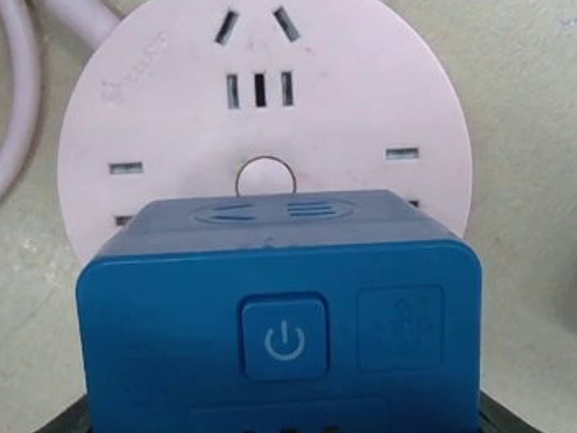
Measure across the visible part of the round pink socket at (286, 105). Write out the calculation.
True span ~ 9.2 cm
Opposite edges: (64, 122), (454, 93)
Span in pixels = sqrt((454 - 64)**2 + (122 - 93)**2) = 391 px
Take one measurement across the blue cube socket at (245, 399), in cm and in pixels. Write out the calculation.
True span ~ 5.7 cm
Opposite edges: (91, 411), (477, 383)
Span in pixels = sqrt((477 - 91)**2 + (411 - 383)**2) = 387 px
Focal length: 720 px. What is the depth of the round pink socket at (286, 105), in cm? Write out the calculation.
Depth = focal length * true span / span in pixels = 720 * 9.2 / 391 = 16.9 cm
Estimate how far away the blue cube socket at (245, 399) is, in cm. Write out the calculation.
Depth = focal length * true span / span in pixels = 720 * 5.7 / 387 = 10.6 cm
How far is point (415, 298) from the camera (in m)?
0.104
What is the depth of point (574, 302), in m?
0.212
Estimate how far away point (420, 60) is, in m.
0.165
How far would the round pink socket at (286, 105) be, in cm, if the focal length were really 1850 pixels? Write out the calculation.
Depth = focal length * true span / span in pixels = 1850 * 9.2 / 391 = 43.5 cm
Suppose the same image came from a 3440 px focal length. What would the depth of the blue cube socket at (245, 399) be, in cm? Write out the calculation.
Depth = focal length * true span / span in pixels = 3440 * 5.7 / 387 = 50.7 cm
